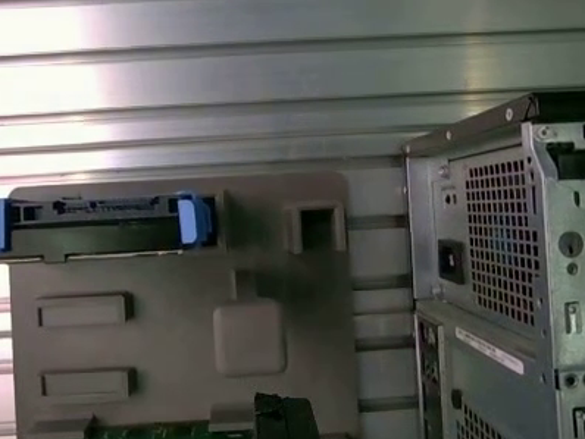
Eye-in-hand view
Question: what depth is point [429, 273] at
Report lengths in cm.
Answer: Approximately 37.7 centimetres

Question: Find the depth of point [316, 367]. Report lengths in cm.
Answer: Approximately 37.9 centimetres

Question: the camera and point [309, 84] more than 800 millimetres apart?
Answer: No

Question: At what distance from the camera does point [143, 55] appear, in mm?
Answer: Approximately 372 millimetres

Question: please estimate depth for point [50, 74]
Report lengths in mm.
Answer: Approximately 366 millimetres

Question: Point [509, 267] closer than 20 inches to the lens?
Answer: Yes

